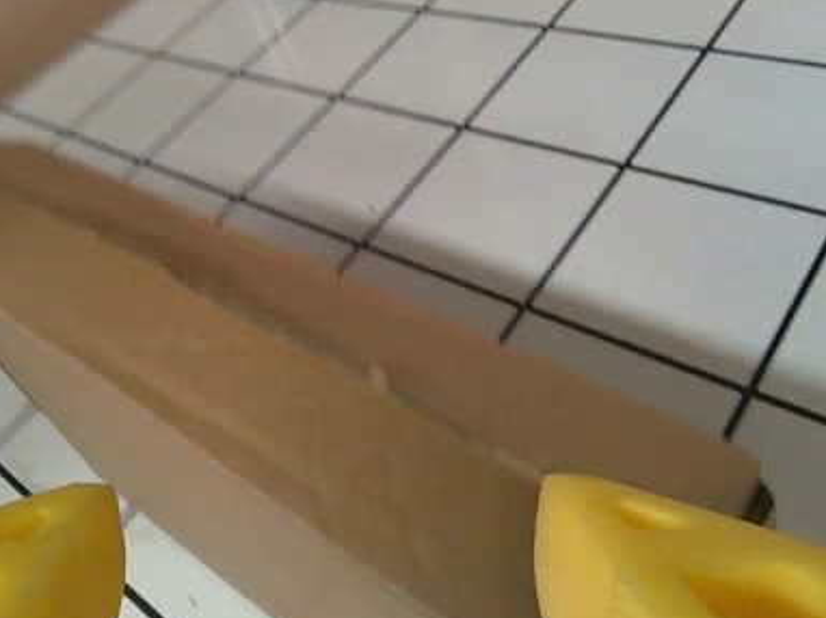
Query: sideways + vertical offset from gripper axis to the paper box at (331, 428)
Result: 3 mm right / 53 mm down
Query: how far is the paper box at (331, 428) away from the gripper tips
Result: 93 mm
